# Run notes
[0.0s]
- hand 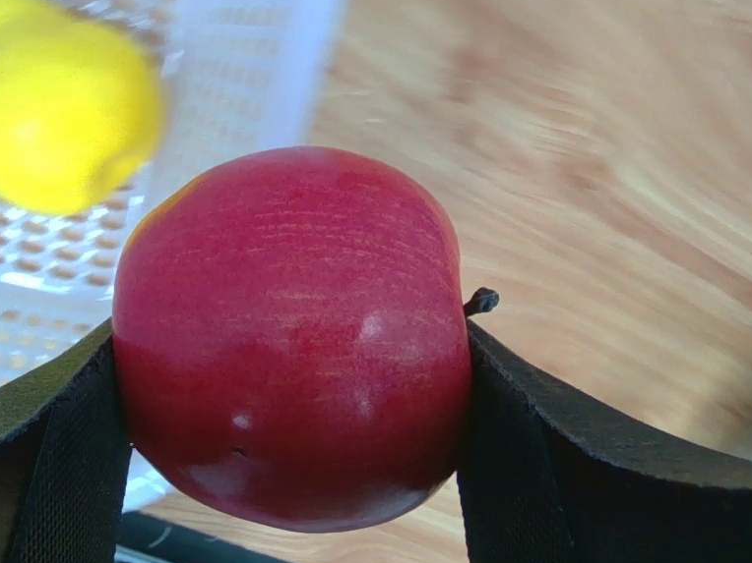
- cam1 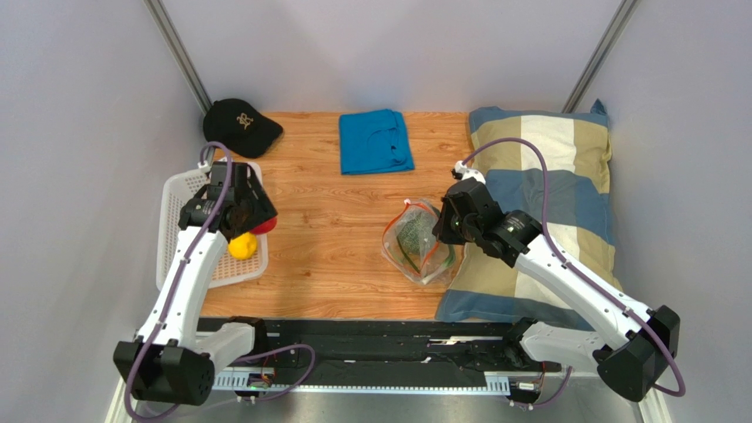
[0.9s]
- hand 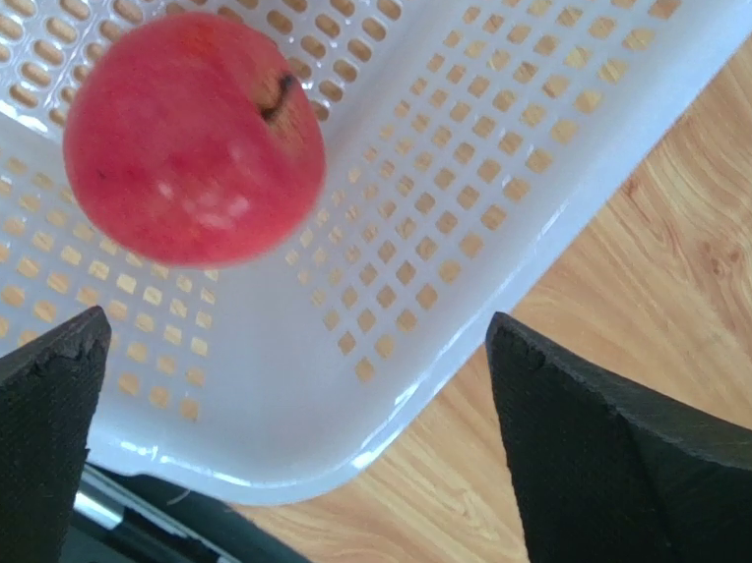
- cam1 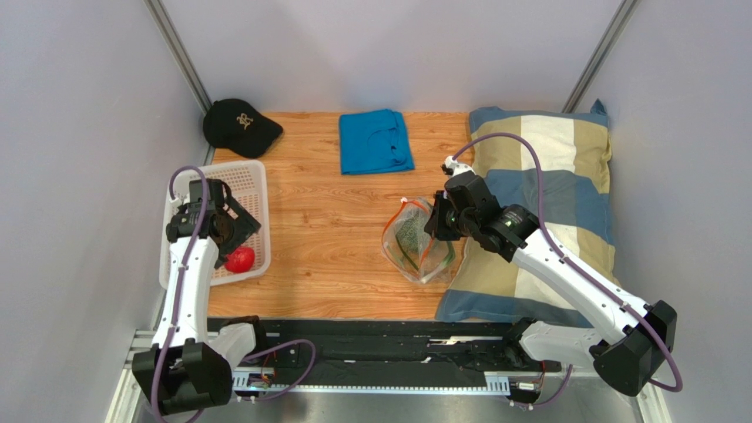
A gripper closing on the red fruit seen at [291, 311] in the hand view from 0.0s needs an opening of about 66 millimetres.
